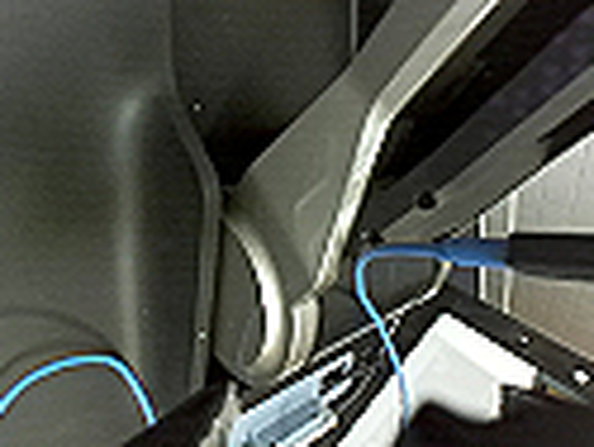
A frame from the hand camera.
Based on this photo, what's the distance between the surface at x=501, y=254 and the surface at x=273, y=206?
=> around 12.5 centimetres
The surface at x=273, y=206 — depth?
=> around 22.5 centimetres
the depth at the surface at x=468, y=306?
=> around 98.6 centimetres
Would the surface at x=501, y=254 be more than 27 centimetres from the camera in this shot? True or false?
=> false
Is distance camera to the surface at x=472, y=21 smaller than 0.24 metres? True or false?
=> true
